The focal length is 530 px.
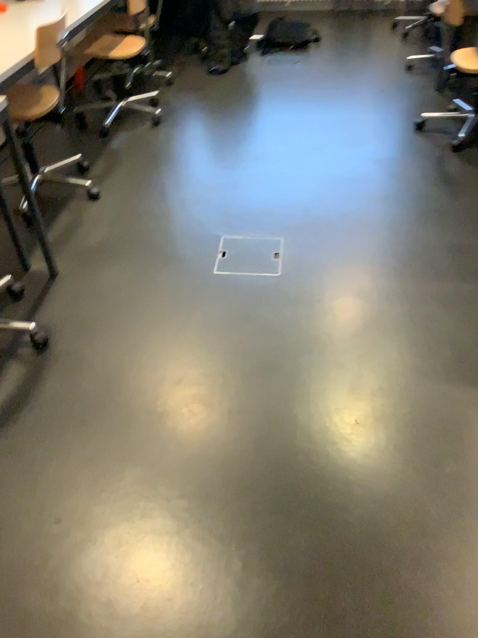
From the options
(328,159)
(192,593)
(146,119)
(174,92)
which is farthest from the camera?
(174,92)

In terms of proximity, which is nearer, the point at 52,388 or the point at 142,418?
the point at 142,418

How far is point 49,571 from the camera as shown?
1319 mm

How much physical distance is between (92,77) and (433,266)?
9.71ft

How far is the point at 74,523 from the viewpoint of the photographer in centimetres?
141

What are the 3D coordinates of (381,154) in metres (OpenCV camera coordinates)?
(0.82, -0.90, 3.04)

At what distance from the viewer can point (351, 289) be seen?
2113mm

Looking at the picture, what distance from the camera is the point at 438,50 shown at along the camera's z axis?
13.1ft

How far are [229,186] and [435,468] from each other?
1.82 metres

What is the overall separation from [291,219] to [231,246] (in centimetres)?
36

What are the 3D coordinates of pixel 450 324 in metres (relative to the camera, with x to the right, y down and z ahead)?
(0.78, 0.04, 1.94)

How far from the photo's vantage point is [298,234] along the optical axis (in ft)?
8.00

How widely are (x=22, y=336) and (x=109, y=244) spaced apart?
2.20ft

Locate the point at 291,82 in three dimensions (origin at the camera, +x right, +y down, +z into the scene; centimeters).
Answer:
(41, -176, 405)

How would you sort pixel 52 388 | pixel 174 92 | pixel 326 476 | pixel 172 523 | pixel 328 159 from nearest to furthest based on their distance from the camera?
pixel 172 523, pixel 326 476, pixel 52 388, pixel 328 159, pixel 174 92

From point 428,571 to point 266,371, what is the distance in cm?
76

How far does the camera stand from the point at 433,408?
1656mm

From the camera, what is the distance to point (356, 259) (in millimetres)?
2271

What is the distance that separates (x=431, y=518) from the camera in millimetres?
1381

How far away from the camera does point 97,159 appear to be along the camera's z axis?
3.12 m

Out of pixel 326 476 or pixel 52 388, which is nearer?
pixel 326 476

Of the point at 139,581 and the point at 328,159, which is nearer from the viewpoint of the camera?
the point at 139,581

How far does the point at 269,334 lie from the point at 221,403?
14.2 inches
